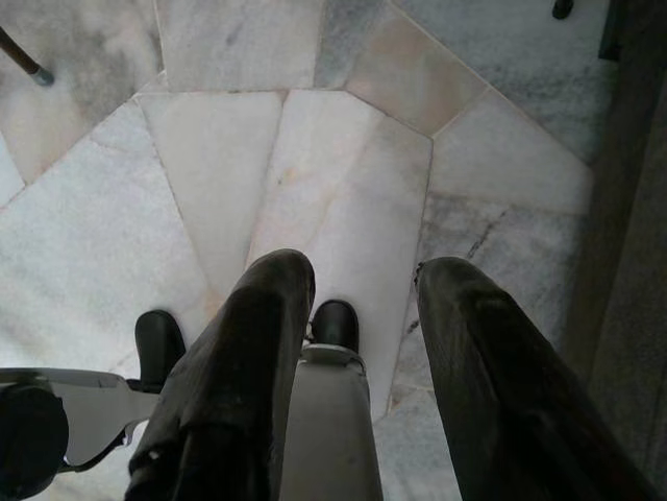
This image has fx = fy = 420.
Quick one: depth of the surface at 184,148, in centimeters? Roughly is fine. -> 67 cm
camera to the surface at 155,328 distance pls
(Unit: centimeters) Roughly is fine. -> 63 cm
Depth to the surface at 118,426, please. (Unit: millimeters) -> 440 mm
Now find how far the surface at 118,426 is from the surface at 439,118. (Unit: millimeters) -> 581 mm
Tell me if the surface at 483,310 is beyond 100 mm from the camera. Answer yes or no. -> no
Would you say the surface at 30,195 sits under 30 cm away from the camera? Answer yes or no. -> no
